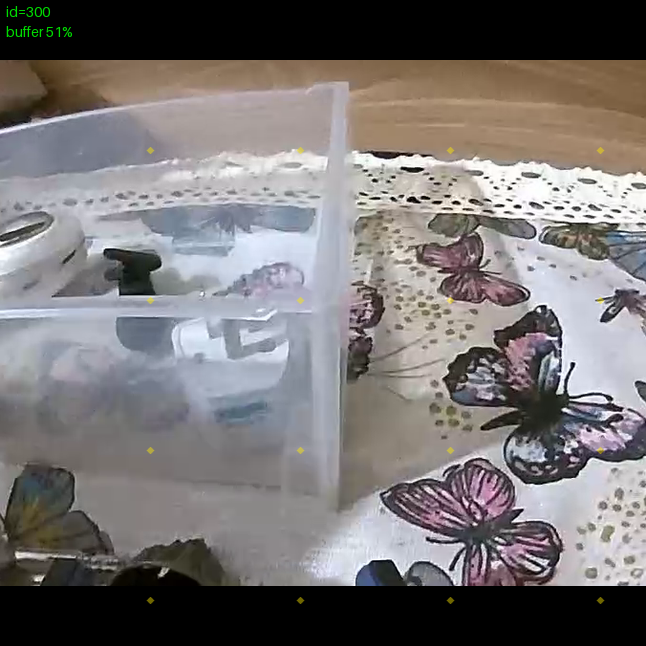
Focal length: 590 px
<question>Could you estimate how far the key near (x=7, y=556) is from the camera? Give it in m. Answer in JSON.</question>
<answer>{"value_m": 0.156}</answer>
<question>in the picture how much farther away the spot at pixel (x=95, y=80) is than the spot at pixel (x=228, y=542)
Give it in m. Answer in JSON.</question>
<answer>{"value_m": 0.204}</answer>
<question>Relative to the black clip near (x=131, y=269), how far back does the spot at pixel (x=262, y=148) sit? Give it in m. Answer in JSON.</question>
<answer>{"value_m": 0.050}</answer>
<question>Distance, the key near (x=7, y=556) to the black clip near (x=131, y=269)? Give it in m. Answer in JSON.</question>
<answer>{"value_m": 0.127}</answer>
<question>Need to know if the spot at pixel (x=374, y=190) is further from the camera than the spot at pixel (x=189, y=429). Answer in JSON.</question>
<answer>{"value": true}</answer>
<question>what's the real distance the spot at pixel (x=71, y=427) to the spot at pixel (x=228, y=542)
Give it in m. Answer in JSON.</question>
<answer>{"value_m": 0.059}</answer>
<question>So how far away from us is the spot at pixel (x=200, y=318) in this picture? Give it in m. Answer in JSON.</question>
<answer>{"value_m": 0.130}</answer>
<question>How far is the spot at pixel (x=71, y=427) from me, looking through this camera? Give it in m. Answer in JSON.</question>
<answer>{"value_m": 0.165}</answer>
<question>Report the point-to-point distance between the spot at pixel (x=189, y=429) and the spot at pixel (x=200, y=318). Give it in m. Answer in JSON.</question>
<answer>{"value_m": 0.043}</answer>
